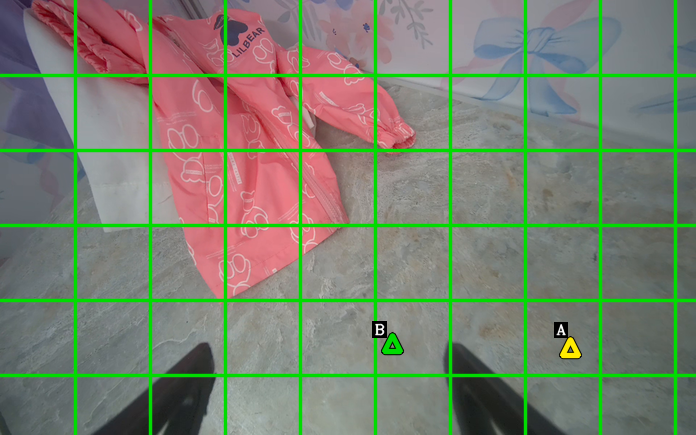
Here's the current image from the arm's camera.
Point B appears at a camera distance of 27.7 centimeters.
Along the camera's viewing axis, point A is 24.5 centimeters out.
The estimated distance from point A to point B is 17.4 centimeters.
